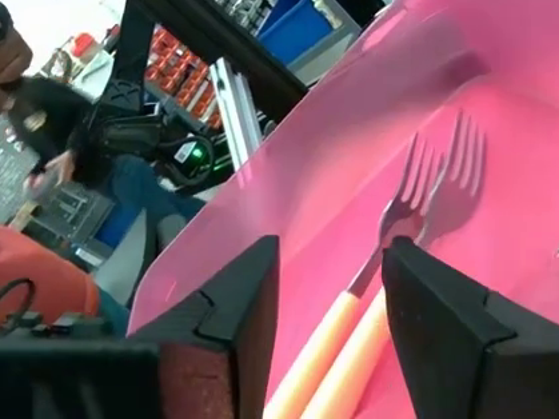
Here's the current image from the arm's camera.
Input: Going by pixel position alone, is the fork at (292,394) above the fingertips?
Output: no
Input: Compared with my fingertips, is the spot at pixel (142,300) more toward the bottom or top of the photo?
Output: bottom
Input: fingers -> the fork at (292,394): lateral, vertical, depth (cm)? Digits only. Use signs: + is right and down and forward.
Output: (-0.9, +9.3, +4.3)
